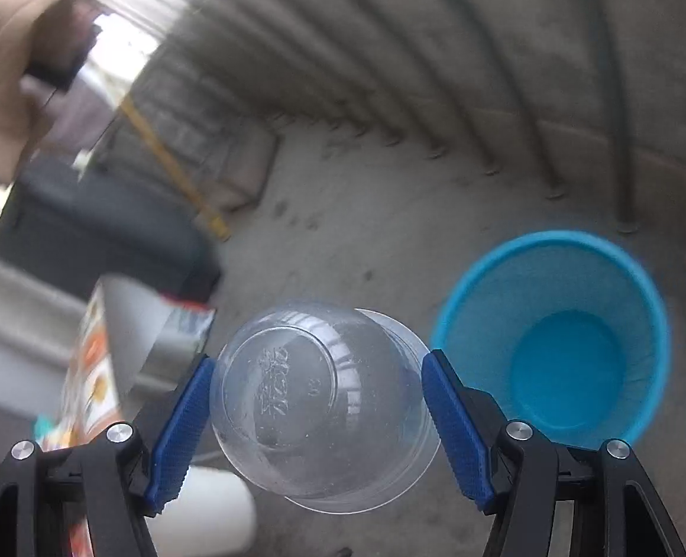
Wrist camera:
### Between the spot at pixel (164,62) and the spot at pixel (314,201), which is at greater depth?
the spot at pixel (164,62)

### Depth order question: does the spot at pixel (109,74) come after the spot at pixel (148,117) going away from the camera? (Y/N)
N

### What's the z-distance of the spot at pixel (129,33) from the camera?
104.2 centimeters

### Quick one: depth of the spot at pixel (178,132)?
137.0 centimeters

